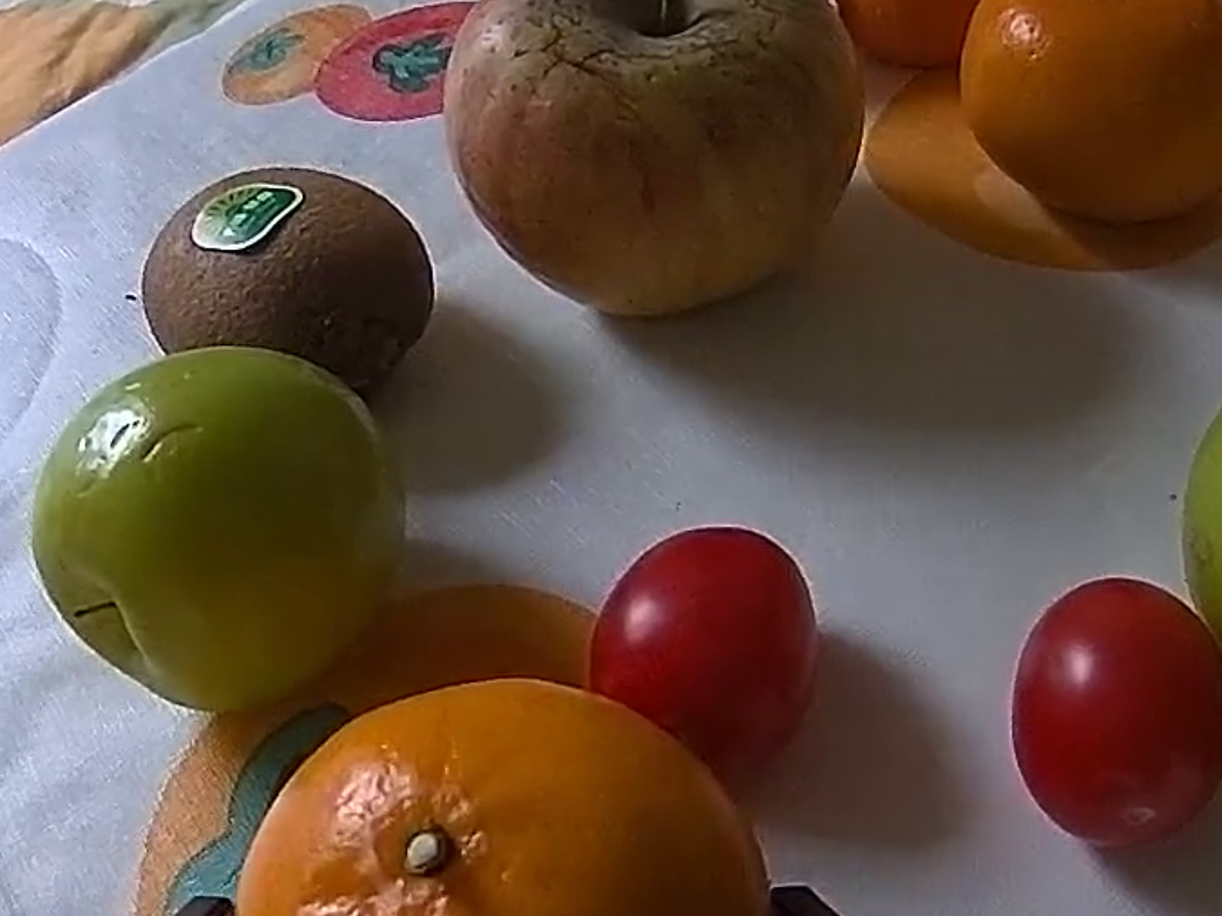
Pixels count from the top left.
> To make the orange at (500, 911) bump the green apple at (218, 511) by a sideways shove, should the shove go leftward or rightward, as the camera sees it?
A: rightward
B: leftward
B: leftward
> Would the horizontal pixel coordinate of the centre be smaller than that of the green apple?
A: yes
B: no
B: no
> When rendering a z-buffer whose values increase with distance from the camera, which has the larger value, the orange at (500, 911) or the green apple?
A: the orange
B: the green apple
B: the green apple
